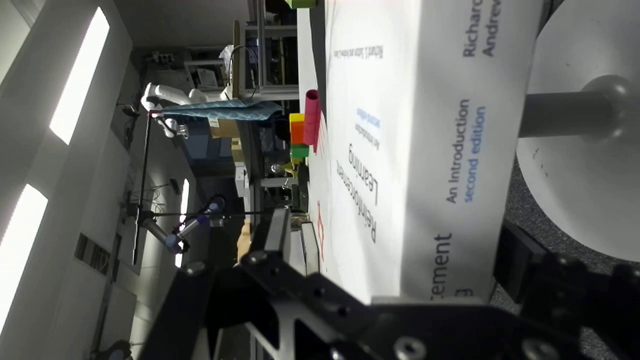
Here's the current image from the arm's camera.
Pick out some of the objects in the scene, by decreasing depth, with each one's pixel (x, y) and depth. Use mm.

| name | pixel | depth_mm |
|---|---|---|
| cardboard box | [219, 128] | 3491 |
| cardboard box | [237, 155] | 3447 |
| green block | [300, 151] | 986 |
| orange block | [296, 128] | 916 |
| white round pedestal base | [589, 186] | 807 |
| pink cylinder | [312, 111] | 645 |

